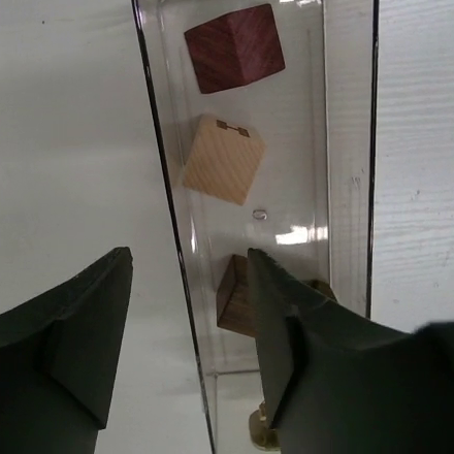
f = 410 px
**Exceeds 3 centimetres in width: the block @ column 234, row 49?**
Yes

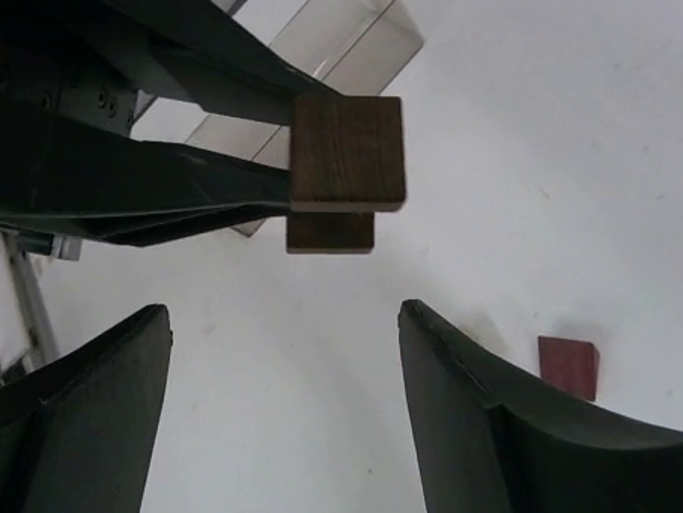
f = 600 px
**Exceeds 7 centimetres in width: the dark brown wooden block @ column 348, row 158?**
No

